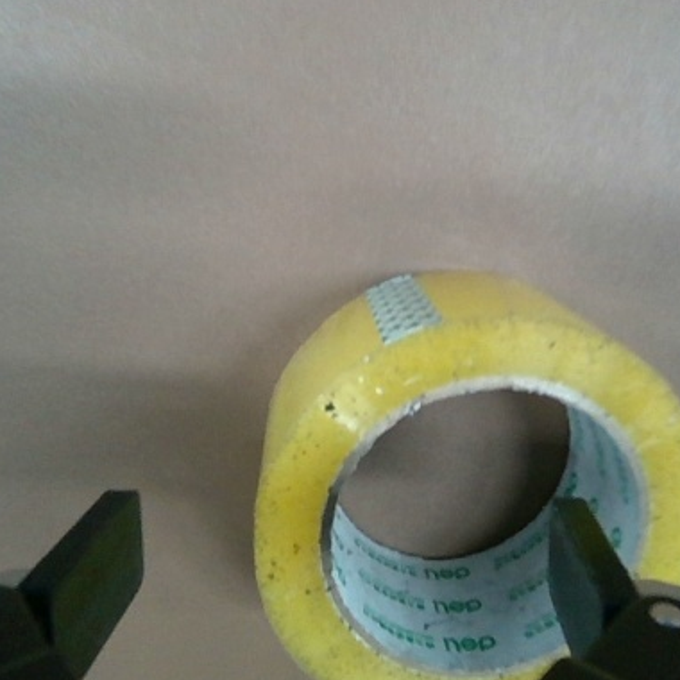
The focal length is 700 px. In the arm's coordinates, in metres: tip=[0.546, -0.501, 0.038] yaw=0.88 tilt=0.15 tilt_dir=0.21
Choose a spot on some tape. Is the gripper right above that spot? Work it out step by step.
Tape: at (374, 618)
Going straight down, the gripper lands at: (346, 534)
Offset right in the picture ≈ 0.007 m
Offset up in the picture ≈ -0.028 m
Picture right, in the arm's axes = (cos(yaw), sin(yaw)) = (cos(0.88), sin(0.88)) = (0.637, 0.771)
Picture up, in the arm's axes = (-sin(yaw), cos(yaw)) = (-0.771, 0.637)
Move = offset right × picture right + offset up × picture up = 0.007 × (0.637, 0.771) + (-0.028) × (-0.771, 0.637) = (0.026, -0.012) m
Goal = tip + move = (0.546, -0.501) + (0.026, -0.012) = (0.572, -0.513) m
Length of the move = √(0.026² + (-0.012)²) = 0.029 m
Lined up (within 0.02 m)? 0.029 ≥ 0.02, so no
